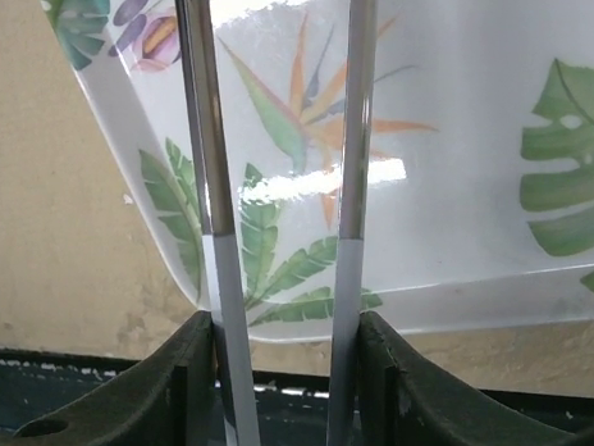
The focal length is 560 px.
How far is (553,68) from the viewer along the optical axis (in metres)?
0.167

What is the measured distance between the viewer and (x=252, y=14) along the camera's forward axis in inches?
7.83

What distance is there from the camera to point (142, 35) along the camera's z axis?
222 millimetres

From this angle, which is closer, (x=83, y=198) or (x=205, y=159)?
(x=205, y=159)

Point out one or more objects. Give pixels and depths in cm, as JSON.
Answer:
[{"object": "tray", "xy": [508, 77], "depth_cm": 17.3}]

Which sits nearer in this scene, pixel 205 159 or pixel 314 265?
pixel 205 159

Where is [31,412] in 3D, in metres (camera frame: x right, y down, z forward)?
(-0.191, 0.136, 0.385)

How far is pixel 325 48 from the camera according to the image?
193 millimetres

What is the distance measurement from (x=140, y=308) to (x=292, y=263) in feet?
0.351

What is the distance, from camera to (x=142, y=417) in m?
0.076

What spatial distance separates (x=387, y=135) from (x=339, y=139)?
1.8 centimetres

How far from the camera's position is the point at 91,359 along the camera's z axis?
33.5cm

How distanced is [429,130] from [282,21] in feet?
0.206

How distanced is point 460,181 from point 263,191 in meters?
0.078

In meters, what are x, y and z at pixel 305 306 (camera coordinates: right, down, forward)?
(0.004, 0.037, 0.241)

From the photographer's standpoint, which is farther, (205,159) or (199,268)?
(199,268)

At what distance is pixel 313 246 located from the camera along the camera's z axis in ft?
0.752

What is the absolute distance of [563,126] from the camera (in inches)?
6.77
